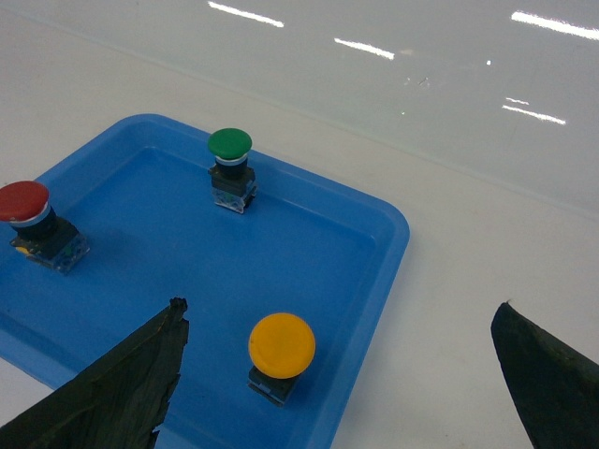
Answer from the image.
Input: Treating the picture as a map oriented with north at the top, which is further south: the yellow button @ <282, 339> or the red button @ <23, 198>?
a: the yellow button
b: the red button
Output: a
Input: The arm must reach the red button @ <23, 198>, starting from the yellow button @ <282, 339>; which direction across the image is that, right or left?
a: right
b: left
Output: b
